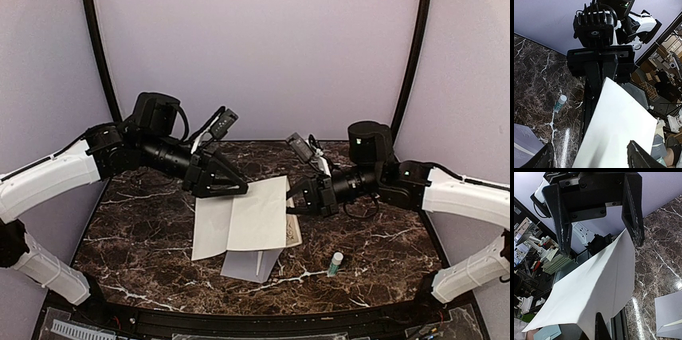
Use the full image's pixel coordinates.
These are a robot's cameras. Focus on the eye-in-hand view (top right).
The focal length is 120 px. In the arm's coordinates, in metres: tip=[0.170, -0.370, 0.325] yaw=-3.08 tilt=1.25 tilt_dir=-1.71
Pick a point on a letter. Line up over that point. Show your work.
Letter: at (619, 129)
Going straight down, the gripper lands at: (589, 148)
Error right in the image: about 0.036 m
Error up in the image: about 0.024 m
Image right, in the arm's axes = (cos(yaw), sin(yaw)) = (cos(-3.08), sin(-3.08)) = (-0.998, -0.062)
Image up, in the arm's axes = (-sin(yaw), cos(yaw)) = (0.062, -0.998)
Move = error right * image right + error up * image up = 0.036 * (-0.998, -0.062) + 0.024 * (0.062, -0.998) = (-0.034, -0.026) m
New position = tip + move = (0.170, -0.370) + (-0.034, -0.026) = (0.136, -0.396) m
Distance to move = sqrt((-0.034)^2 + (-0.026)^2) = 0.043 m
Lined up before the move (within 0.02 m)? 0.043 >= 0.02, so no
